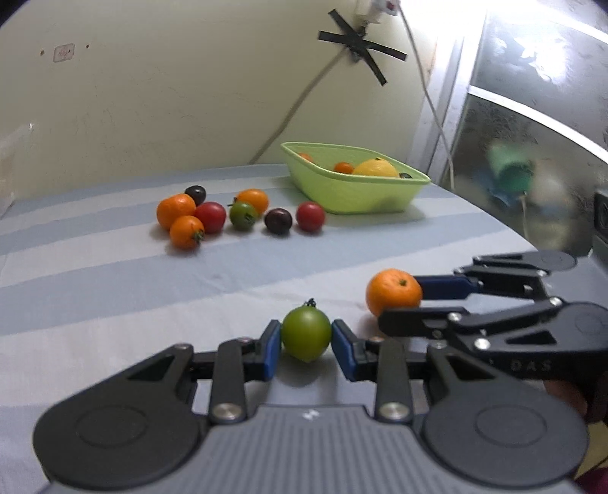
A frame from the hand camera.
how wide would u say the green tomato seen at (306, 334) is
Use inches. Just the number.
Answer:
1.1
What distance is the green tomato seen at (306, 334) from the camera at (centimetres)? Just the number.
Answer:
13.8
